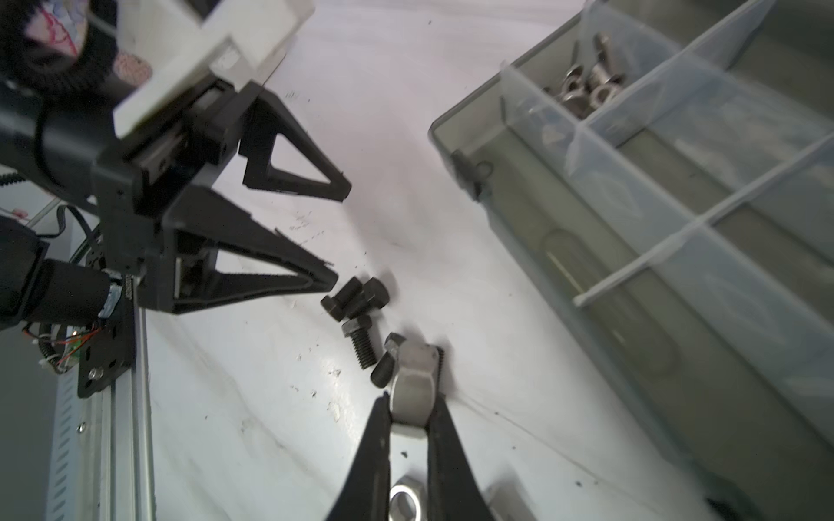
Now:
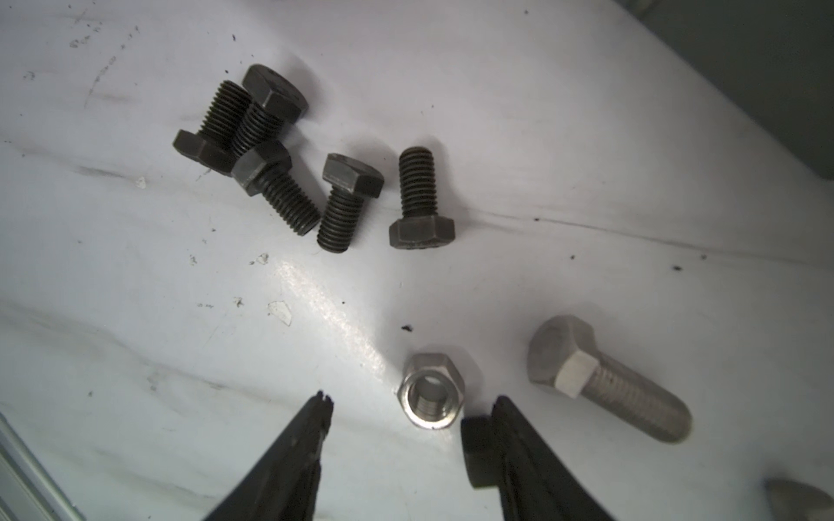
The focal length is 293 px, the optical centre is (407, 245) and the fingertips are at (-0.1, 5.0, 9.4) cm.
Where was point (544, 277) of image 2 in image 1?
[494, 454]
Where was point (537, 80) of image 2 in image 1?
[510, 332]
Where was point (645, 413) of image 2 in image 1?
out of view
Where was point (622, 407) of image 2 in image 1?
out of view
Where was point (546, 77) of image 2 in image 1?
[515, 332]
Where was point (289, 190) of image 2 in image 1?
[366, 343]
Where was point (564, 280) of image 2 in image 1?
[506, 461]
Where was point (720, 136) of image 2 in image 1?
[607, 405]
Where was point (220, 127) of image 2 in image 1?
[343, 298]
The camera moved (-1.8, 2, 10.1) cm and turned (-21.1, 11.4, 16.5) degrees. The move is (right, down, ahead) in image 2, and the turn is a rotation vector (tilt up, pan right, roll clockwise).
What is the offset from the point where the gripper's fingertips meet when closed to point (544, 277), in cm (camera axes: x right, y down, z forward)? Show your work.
Match in image 1: (494, 454)
Lens distortion: small
Corrected for the turn = (494, 454) rotated by (21.1, -11.4, -16.5) degrees = (457, 298)
Shift in x = 457 - 544 = -87 px
Pixels from centre = 457 - 407 = 50 px
Depth = (focal length * move right - pixels from centre * move ahead) / shift = (293 * (-1.8) - 50 * 10.1) / (-87) = (-527.4 - 505) / (-87) = -1032.4 / (-87) = 11.9 cm
Right of the camera = (x - centre x) * depth / focal length = (544 - 407) * 11.9 / 293 = 5.6 cm
Down from the camera = (y - centre y) * depth / focal length = (277 - 245) * 11.9 / 293 = 1.3 cm
Offset = (right, down, depth) - fingertips = (5.6, 1.3, 11.9) - (-0.1, 5.0, 9.4) = (5.7, -3.7, 2.5) cm
Between the fingers? no
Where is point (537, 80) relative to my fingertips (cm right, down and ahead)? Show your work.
Match in image 1: (510, 332)
Lens distortion: small, but non-square pixels can throw off triangulation
Depth ≈ 10.7 cm
Right of the camera ≈ 4.8 cm
Down from the camera ≈ -5.7 cm
Offset = (right, down, depth) - fingertips = (4.8, -5.7, 10.7) - (-0.1, 5.0, 9.4) = (4.9, -10.7, 1.3) cm
Between the fingers? no
